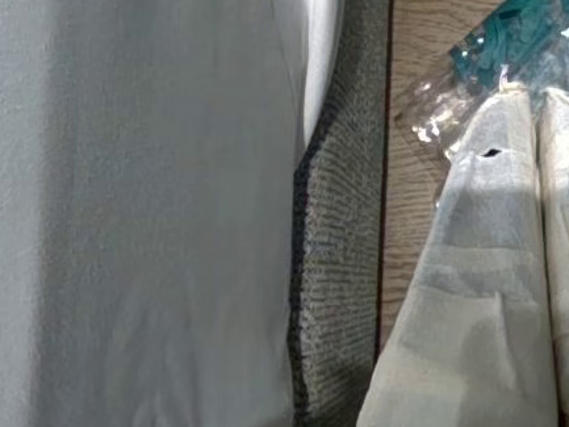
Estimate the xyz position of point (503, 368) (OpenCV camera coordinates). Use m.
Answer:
(0.021, 0.015, 0.081)

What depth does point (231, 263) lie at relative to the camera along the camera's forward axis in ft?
0.866

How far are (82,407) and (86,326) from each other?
17 mm

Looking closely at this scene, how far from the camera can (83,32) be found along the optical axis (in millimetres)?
173

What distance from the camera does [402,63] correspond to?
2.265 ft

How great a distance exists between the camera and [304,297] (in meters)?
0.357

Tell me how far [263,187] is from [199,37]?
0.262ft

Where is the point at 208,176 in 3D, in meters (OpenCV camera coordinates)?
(-0.020, -0.010, 0.240)

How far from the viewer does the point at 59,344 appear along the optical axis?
179 millimetres

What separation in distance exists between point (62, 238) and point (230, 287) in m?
0.095

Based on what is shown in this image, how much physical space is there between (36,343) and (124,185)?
0.039m

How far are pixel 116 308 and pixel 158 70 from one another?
2.09 inches

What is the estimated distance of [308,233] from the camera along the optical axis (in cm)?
35.8

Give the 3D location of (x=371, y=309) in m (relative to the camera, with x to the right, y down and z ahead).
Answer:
(0.052, 0.056, 0.518)

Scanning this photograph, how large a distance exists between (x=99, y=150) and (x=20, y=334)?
39 mm

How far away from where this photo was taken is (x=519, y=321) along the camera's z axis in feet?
0.282

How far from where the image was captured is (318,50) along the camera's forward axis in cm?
32.1

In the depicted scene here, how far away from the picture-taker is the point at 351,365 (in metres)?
0.438
